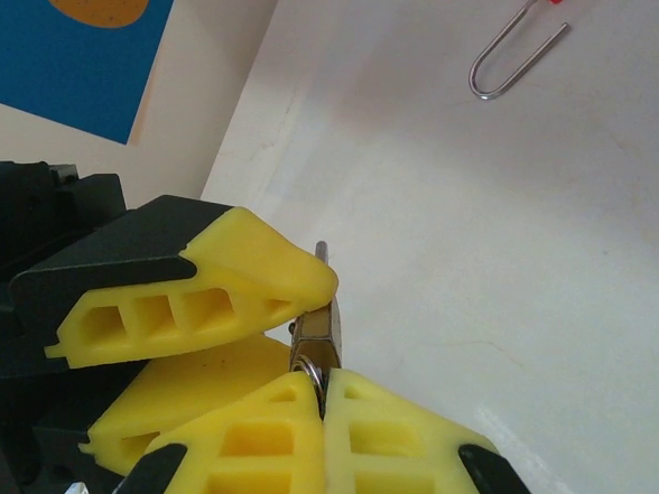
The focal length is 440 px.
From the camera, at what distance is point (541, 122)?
22.9 centimetres

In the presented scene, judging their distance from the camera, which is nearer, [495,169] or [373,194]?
[495,169]

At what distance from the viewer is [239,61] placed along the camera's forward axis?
26.91 inches

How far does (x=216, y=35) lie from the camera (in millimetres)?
656

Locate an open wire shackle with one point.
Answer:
(516,48)

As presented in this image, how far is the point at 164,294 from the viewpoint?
0.315ft

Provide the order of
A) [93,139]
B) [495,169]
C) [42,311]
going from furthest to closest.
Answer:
[93,139]
[495,169]
[42,311]

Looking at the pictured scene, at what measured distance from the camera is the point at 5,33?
55.7 cm

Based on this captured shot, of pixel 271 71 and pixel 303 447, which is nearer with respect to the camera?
pixel 303 447

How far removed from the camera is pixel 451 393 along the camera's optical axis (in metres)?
0.24

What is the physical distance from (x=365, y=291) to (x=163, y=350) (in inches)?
8.74

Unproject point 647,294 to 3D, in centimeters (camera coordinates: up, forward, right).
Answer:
(-1.8, 17.3, 12.3)

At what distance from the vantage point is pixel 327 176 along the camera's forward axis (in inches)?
15.55

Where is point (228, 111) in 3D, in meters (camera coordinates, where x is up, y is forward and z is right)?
(0.222, 0.710, -0.166)

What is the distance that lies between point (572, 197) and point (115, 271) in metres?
0.20

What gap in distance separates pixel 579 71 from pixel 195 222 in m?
0.21

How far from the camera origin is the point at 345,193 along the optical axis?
0.37 meters

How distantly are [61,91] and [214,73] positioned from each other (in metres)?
0.22
